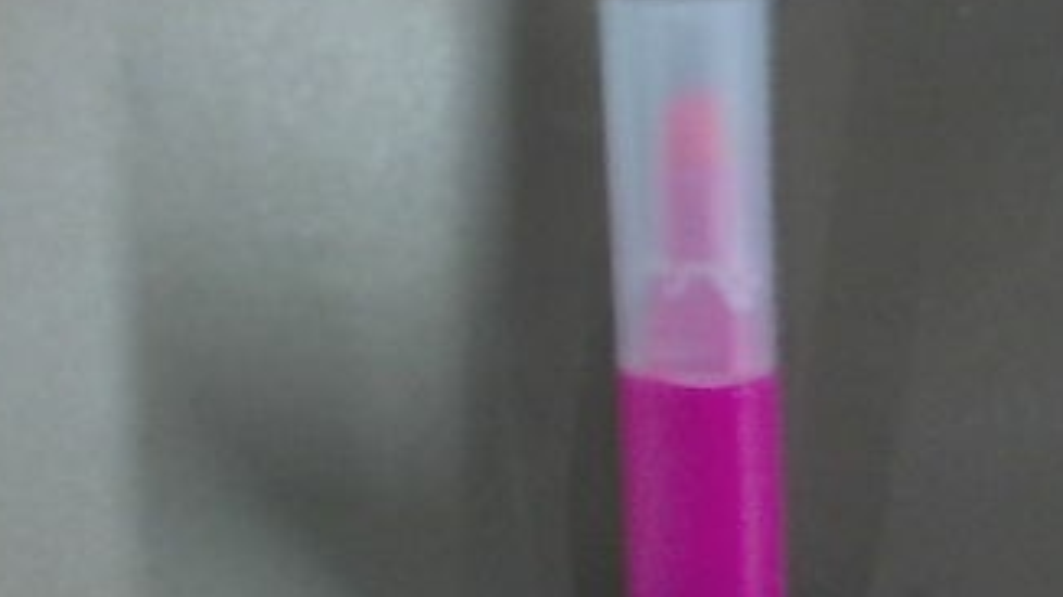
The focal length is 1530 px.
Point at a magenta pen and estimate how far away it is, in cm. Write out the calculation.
Pixel: (686, 44)
Endpoints: (624, 480), (780, 476)
Apparent size = sqrt((780 - 624)**2 + (480 - 476)**2) = 156 px
Real size ~ 1.5 cm
Depth = focal length * real size / apparent size = 1530 * 1.5 / 156 = 14.7 cm
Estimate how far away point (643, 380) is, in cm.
14.2
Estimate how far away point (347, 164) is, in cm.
15.2
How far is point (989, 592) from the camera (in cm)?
16.5
